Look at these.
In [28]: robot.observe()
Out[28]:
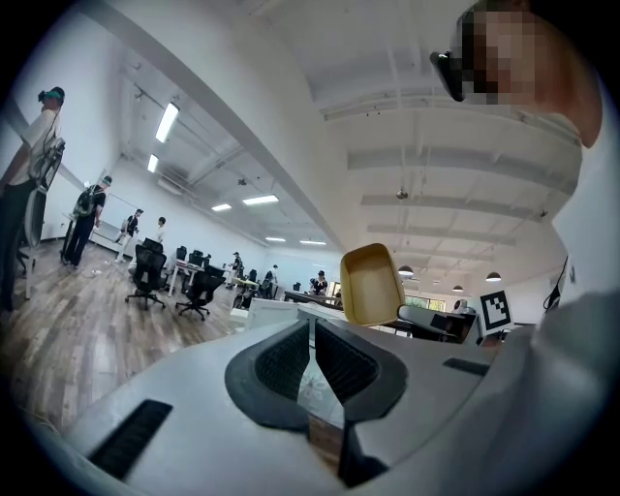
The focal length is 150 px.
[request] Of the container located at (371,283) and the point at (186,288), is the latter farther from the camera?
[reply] Yep.
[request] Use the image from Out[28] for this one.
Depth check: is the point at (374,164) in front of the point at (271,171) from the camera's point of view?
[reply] Nope.
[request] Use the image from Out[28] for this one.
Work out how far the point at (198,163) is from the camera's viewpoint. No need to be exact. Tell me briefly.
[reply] Estimated at 3.3 m.
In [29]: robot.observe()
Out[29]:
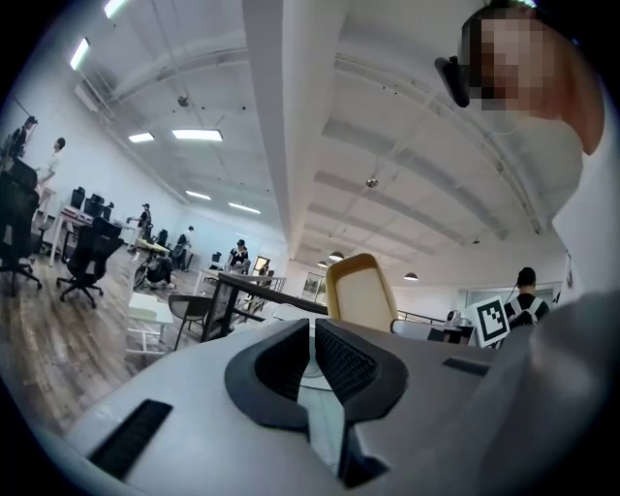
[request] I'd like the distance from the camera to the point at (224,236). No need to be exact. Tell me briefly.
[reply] Somewhere near 5.0 m.
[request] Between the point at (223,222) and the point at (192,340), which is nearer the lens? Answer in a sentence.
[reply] The point at (192,340) sits closer.
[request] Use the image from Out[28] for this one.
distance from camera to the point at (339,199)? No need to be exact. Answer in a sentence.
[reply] Its depth is about 2.6 m.
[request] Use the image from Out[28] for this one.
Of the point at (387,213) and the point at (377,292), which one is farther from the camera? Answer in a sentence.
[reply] The point at (387,213) is further.
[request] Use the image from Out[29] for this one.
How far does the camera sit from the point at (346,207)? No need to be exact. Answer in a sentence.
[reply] I'd estimate 4.5 m.
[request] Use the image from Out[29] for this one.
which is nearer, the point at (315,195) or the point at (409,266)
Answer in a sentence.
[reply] The point at (315,195) is nearer the lens.
